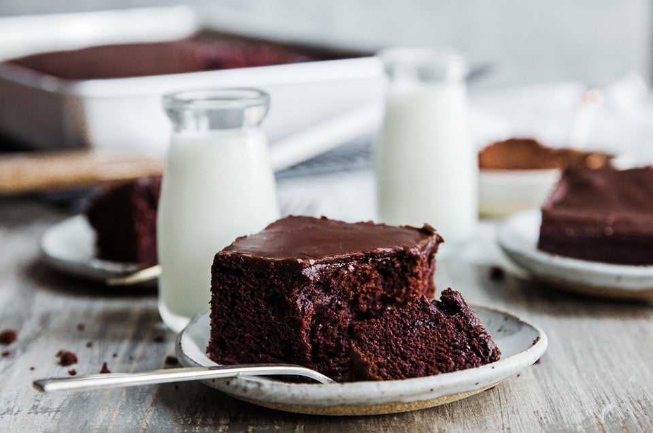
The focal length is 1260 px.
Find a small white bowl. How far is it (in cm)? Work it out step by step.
Position in the image: (513, 190)
Edge pixels: (479, 199), (559, 178)
Apparent size = √((559 − 479)² + (199 − 178)²) = 83 px
Actual size ≈ 5.7 cm
Distance = focal length × actual size ÷ apparent size = 1260 × 5.7 ÷ 83 = 86.5 cm
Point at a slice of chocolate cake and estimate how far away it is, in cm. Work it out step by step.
Position in the image: (313, 288)
Edge pixels: (211, 325), (441, 241)
Apparent size = √((441 − 211)² + (325 − 241)²) = 245 px
Actual size ≈ 11.1 cm
Distance = focal length × actual size ÷ apparent size = 1260 × 11.1 ÷ 245 = 57.1 cm
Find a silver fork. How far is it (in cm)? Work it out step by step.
Position in the image: (174, 376)
Edge pixels: (35, 384), (335, 382)
Apparent size = √((335 − 35)² + (384 − 382)²) = 300 px
Actual size ≈ 12.3 cm
Distance = focal length × actual size ÷ apparent size = 1260 × 12.3 ÷ 300 = 51.7 cm
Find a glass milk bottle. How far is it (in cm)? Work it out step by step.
Position in the image: (210, 190)
Edge pixels: (177, 331), (235, 88)
Apparent size = √((235 − 177)² + (331 − 88)²) = 250 px
Actual size ≈ 12.6 cm
Distance = focal length × actual size ÷ apparent size = 1260 × 12.6 ÷ 250 = 63.5 cm
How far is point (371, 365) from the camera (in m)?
0.53
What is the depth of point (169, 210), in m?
0.64
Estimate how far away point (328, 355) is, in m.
0.56
